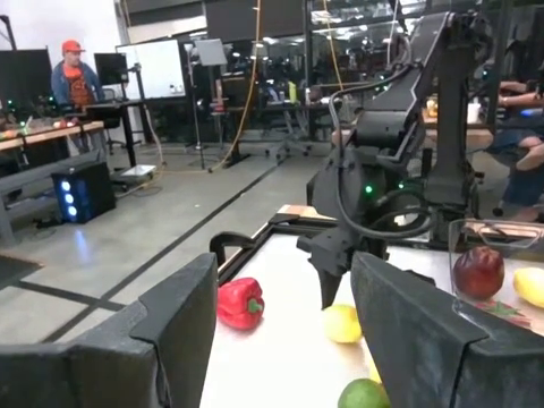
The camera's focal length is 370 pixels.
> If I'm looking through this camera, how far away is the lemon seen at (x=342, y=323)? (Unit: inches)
~19.5 inches.
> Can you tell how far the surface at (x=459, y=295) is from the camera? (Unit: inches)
~22.8 inches.
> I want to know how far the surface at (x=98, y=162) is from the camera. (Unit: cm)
~327.5 centimeters.
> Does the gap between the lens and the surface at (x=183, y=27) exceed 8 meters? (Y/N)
N.
